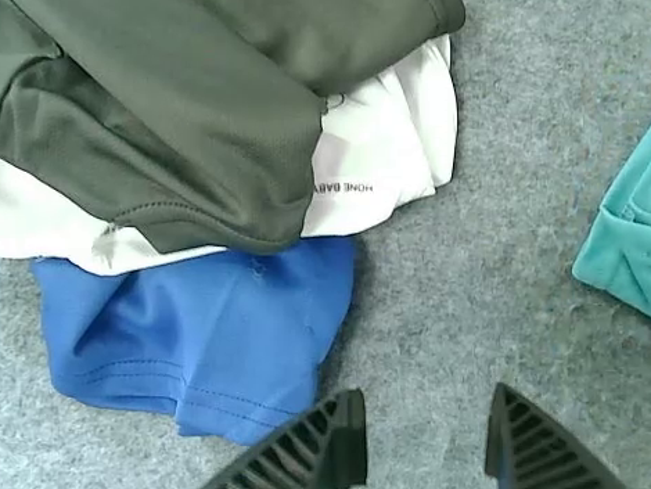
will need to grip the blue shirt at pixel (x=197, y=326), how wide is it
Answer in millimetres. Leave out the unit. 71
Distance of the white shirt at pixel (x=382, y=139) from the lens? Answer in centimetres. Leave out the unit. 27.2
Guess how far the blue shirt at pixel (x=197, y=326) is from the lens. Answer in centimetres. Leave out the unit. 25.3
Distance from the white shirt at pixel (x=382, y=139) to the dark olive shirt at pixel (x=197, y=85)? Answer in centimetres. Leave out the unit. 8.0
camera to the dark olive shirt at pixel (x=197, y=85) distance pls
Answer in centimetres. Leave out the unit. 22.9
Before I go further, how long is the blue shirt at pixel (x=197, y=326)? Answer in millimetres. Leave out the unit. 121
